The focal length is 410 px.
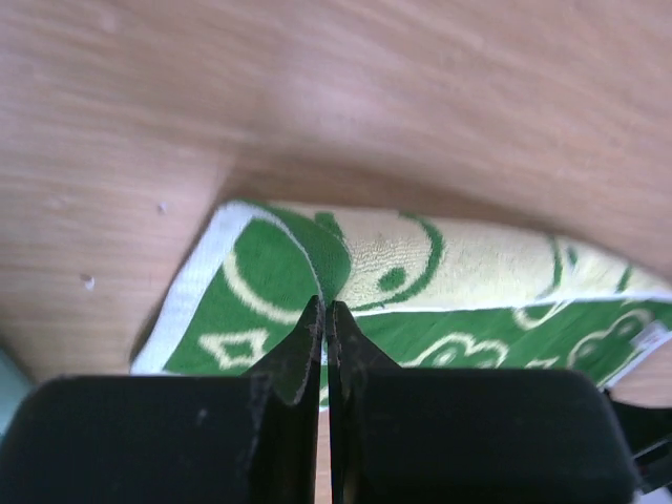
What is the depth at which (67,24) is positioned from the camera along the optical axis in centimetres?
13.6

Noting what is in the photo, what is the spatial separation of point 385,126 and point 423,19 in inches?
1.84

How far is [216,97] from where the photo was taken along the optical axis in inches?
6.45

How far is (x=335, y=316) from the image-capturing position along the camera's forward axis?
0.120 meters

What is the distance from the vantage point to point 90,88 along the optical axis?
14.8cm

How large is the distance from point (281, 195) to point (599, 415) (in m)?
0.177

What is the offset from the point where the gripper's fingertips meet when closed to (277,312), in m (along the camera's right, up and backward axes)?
(-0.030, -0.014, -0.081)

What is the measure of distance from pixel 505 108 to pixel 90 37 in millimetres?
186

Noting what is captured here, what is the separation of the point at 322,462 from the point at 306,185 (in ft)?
0.461

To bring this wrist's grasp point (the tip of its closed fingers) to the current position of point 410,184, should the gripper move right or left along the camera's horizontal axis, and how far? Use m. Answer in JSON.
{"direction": "right", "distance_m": 0.042}

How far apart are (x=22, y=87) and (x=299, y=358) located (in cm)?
13.9

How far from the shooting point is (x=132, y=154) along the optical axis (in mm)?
165

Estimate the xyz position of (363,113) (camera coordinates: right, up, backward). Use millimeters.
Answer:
(12, 64, -188)

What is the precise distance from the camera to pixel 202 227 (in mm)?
193

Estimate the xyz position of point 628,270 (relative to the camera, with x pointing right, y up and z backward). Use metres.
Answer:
(0.225, -0.012, -0.315)

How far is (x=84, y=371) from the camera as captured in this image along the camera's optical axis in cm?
21.8

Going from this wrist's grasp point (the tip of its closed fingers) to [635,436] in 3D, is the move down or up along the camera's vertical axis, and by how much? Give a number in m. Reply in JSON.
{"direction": "down", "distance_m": 0.133}

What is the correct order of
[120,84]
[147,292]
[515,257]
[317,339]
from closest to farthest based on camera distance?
[317,339]
[120,84]
[147,292]
[515,257]

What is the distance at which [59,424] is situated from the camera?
3.1 cm

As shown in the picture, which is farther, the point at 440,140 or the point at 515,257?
the point at 515,257

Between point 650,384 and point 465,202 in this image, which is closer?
point 465,202

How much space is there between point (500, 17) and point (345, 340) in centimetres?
16.8

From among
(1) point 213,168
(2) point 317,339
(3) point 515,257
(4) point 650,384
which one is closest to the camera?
(2) point 317,339

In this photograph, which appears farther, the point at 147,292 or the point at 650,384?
the point at 650,384

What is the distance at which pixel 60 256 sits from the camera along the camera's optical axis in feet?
0.588

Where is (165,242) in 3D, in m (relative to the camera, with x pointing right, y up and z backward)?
(-0.080, 0.006, -0.191)

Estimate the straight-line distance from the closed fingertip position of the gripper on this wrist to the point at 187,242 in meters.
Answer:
0.085
